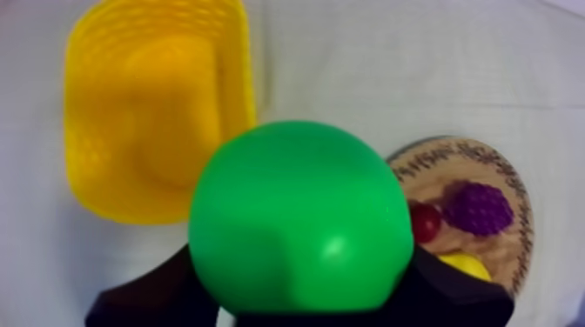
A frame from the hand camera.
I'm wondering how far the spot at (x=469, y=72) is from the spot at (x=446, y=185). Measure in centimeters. About 19 cm.
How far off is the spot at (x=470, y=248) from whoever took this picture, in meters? The camera is 0.43 m from the spot at (x=470, y=248).
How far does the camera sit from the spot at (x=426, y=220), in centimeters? I'd estimate 38 cm.
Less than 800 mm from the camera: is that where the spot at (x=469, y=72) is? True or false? True.
